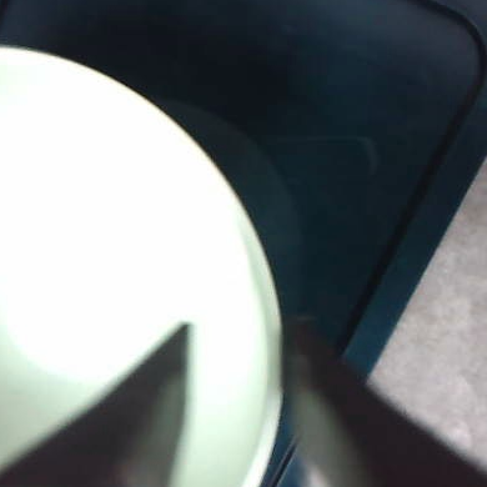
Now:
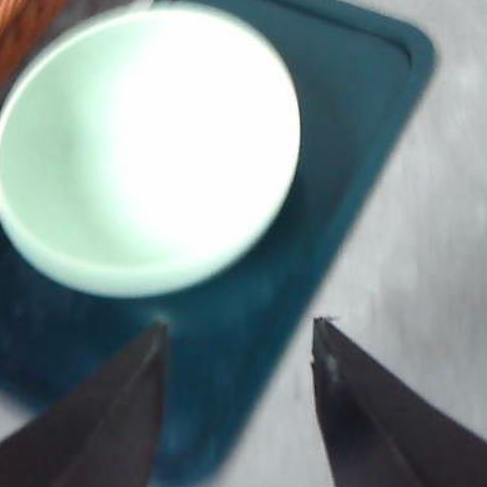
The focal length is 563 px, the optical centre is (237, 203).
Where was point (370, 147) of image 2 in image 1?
[402, 241]
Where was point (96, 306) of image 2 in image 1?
out of view
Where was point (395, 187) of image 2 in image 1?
[440, 300]
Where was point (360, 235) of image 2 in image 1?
[381, 378]
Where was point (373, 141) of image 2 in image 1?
[409, 229]
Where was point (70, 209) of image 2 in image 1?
out of view
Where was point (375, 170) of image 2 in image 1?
[410, 282]
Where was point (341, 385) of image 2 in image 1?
on the gripper
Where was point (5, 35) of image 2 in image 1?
out of view
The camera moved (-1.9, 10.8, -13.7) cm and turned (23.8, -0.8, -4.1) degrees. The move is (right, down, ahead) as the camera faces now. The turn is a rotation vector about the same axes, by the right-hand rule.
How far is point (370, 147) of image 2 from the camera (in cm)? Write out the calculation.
Match in image 1: (402, 241)
Lens distortion: small
Corrected for the turn = (402, 241) rotated by (-23.8, 0.8, 4.1) degrees = (420, 513)
Disparity in y = 513 − 147 = 366 px
Pixels from centre = 513 − 203 = 310 px
Depth = (focal length × move down − pixels from centre × move ahead) ÷ disparity = (563 × 10.8 − 310 × (-13.7)) ÷ 366 = (6080.4 − (-4247)) ÷ 366 = 10327.4 ÷ 366 = 28.2 cm
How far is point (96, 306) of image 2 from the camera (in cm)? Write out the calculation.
Match in image 1: out of view, so can't triangulate
Depth by eye ≈ 27.9 cm
